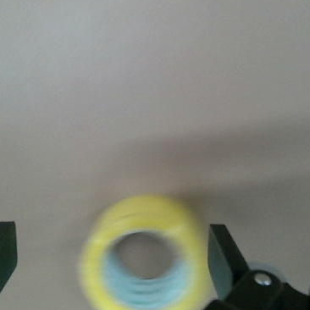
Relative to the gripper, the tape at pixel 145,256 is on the right.
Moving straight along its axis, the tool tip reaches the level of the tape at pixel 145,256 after 159 millimeters.
